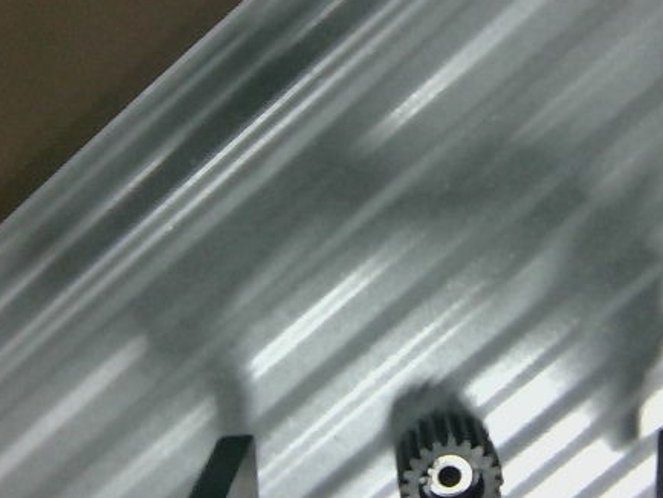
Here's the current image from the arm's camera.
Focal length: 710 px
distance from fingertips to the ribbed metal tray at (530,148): 7 centimeters.
